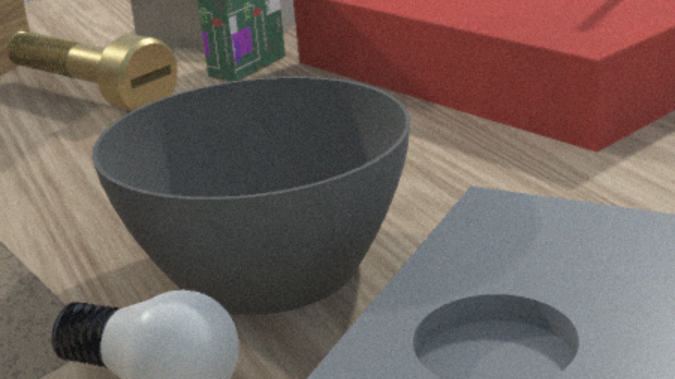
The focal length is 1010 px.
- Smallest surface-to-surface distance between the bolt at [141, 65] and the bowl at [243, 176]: 9.8 centimetres
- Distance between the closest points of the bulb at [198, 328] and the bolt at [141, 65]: 16.4 centimetres
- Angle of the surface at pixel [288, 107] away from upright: 14 degrees
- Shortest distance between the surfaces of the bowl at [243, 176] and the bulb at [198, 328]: 1.1 centimetres
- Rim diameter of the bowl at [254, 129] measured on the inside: 8.2 centimetres
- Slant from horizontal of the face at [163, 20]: 90 degrees
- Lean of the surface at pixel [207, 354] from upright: 19 degrees
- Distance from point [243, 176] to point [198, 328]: 9.6 centimetres
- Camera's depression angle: 25 degrees
